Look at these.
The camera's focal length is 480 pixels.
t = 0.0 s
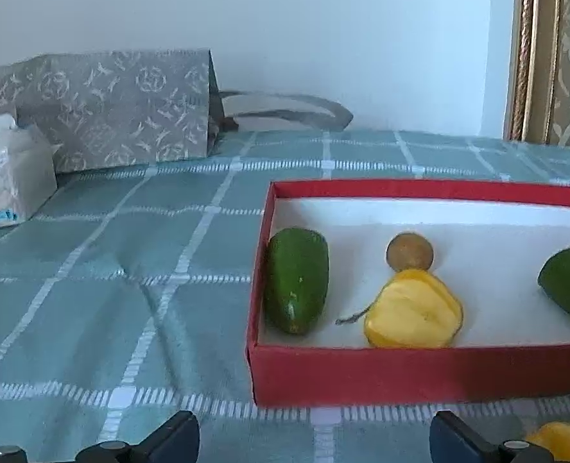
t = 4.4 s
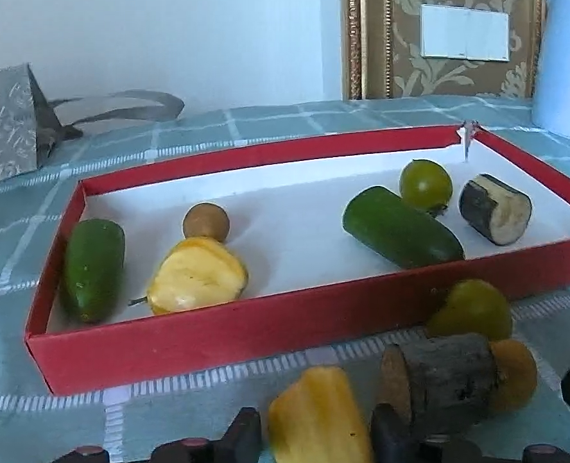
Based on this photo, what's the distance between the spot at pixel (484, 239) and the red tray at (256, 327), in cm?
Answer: 16.6
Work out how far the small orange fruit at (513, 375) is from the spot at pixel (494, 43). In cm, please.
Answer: 76.5
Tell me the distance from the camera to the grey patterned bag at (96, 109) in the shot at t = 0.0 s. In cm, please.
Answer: 48.0
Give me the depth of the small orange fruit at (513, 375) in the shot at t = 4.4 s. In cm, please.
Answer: 15.3
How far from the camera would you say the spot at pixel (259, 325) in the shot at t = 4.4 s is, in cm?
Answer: 19.1
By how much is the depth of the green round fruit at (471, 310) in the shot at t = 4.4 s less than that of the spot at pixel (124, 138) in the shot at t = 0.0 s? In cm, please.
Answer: 30.8
